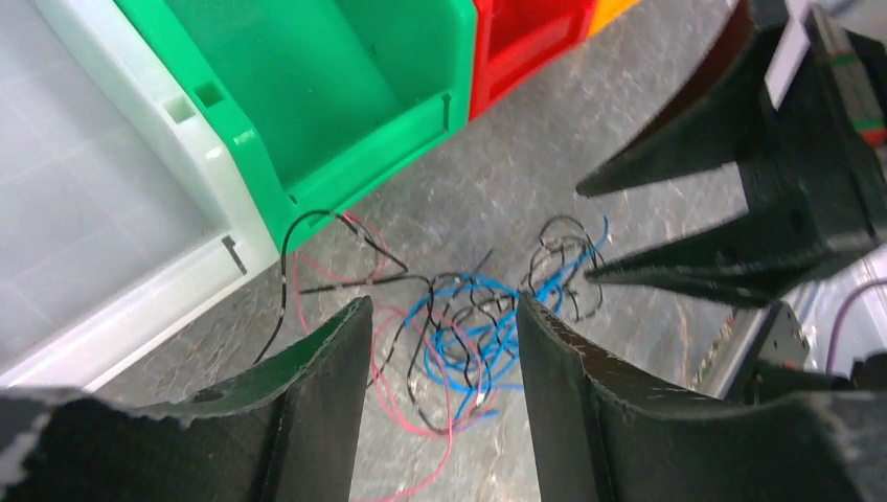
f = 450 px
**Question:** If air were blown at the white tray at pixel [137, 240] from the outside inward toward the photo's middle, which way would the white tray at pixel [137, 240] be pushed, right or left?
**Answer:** right

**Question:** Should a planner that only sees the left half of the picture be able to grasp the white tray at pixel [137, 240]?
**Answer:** yes

